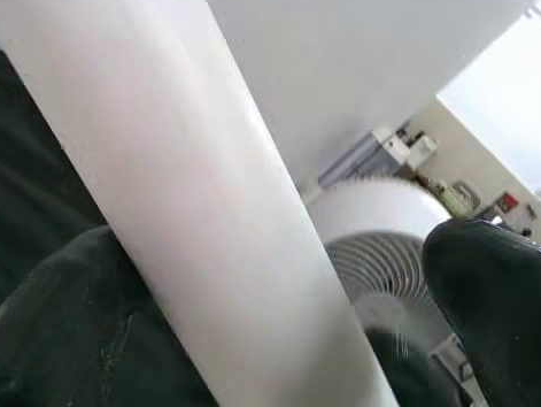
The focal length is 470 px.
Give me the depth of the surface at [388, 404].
I'd say 9.3 cm.
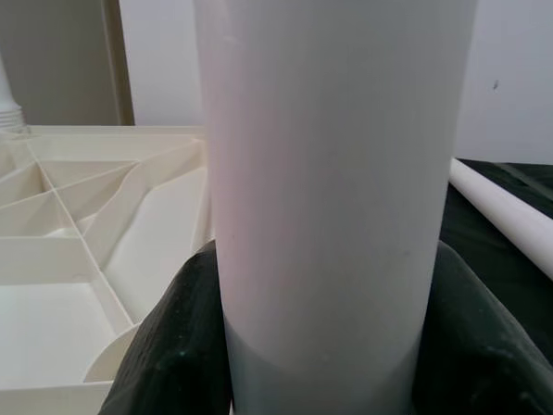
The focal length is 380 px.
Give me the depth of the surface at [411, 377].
I'd say 6.4 cm.
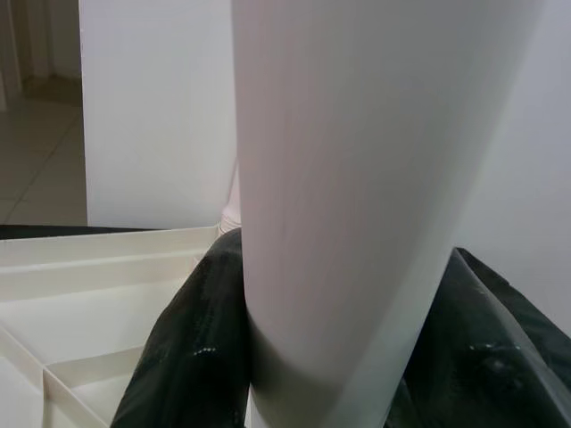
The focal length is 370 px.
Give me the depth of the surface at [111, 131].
I'd say 40.4 cm.
